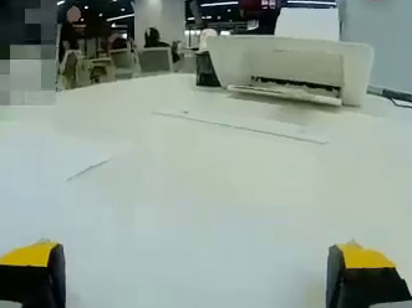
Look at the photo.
[request] Give me the depth of the wide white table at pixel column 295, row 204.
[reply] around 19.1 cm
[request] Would you say the surface at column 137, row 157 sits under 60 cm away from the camera? Yes or no?
[reply] yes
[request] Would the surface at column 315, row 99 be farther from the viewpoint than the surface at column 243, row 271? Yes or no?
[reply] yes
